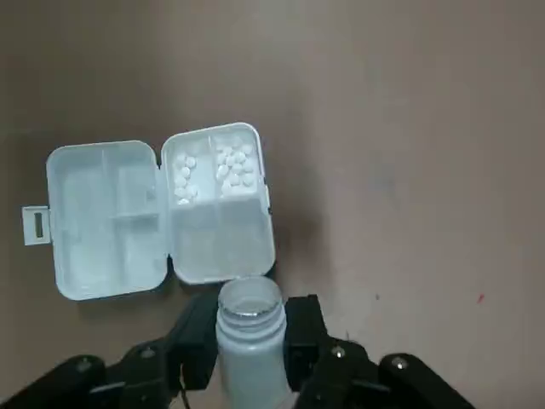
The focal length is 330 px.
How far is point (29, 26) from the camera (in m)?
0.262
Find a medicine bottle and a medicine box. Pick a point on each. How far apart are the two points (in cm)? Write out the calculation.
Medicine bottle: at (248, 316), depth ≈ 11.4 cm
Medicine box: at (216, 204), depth ≈ 23.6 cm
Gap across the image ≈ 5.1 cm
Depth gap = 23.6 - 11.4 = 12.2 cm
Distance = √(gap across the image² + depth gap²) = √(5.1² + 12.2²) = 13.2 cm
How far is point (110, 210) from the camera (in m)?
0.240
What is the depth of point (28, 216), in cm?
21.7
